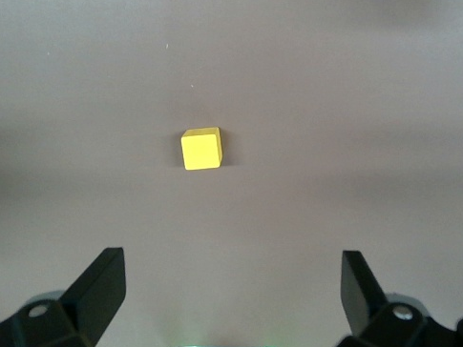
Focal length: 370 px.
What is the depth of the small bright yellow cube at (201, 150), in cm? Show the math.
True size ≈ 5.6 cm
Endpoints: (200, 129), (203, 168)
Size in pixels = √((203 - 200)² + (168 - 129)²) = 39 px
Distance = focal length × true size / size in pixels = 370 × 5.6 / 39 = 53.1 cm
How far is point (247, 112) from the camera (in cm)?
56.0
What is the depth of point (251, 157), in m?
0.576
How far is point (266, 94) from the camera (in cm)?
55.4
